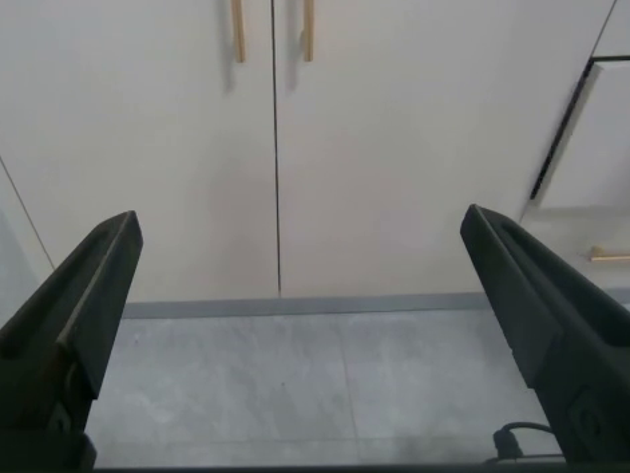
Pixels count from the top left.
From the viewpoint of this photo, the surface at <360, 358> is 88.1 centimeters away.
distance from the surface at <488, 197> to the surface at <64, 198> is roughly 66.8 centimeters
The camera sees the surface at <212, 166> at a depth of 63.0 centimeters.
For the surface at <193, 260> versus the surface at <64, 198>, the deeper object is the surface at <193, 260>.
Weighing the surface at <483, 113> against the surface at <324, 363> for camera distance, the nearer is the surface at <483, 113>.
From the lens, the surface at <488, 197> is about 72.7 centimeters away.
